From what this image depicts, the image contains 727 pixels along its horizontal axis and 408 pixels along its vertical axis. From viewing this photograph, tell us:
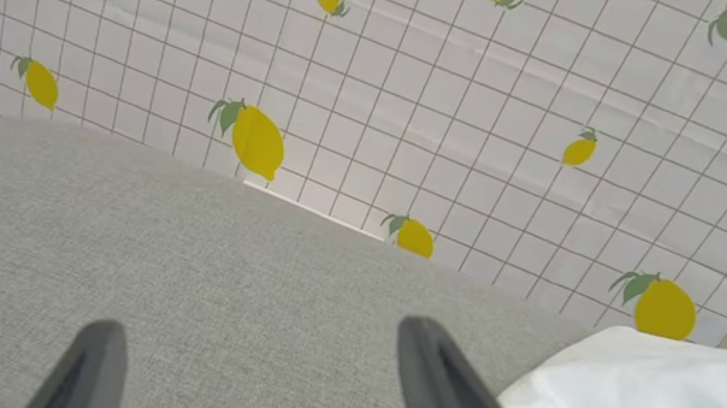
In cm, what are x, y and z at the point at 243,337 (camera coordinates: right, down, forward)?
(-5.3, 5.9, 30.1)

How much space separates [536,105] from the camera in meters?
0.919

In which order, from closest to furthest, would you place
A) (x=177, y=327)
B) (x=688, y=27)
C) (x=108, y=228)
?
(x=177, y=327) → (x=108, y=228) → (x=688, y=27)

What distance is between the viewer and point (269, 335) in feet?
1.016

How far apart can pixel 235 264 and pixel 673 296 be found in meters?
0.784

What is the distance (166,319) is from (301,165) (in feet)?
2.288

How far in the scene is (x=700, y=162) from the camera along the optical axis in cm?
91.8

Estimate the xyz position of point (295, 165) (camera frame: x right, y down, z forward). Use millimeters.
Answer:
(-96, -55, 984)

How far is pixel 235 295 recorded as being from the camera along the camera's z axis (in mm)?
330

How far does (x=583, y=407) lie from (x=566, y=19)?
65.0cm

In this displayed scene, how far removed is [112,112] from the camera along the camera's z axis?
3.237ft

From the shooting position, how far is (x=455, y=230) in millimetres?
987

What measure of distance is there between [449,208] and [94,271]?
710 mm

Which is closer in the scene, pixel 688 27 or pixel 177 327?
pixel 177 327

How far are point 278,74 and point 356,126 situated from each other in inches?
4.91

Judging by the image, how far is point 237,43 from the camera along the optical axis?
0.934 m

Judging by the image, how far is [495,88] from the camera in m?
0.918

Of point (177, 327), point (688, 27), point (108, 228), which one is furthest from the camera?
point (688, 27)

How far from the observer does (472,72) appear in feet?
3.001

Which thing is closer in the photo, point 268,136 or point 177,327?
point 177,327

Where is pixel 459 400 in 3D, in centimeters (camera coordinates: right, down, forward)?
(1.3, 2.6, 9.2)

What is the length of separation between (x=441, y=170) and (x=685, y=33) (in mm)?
305
